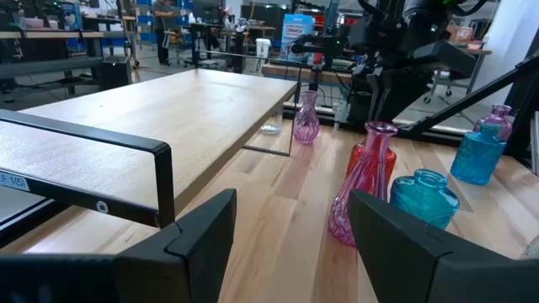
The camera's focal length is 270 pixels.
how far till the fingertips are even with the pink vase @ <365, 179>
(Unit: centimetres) 17.6 cm
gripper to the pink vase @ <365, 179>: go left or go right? right
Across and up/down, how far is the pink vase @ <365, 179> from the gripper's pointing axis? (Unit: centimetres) 9.3 cm right, 7.4 cm down
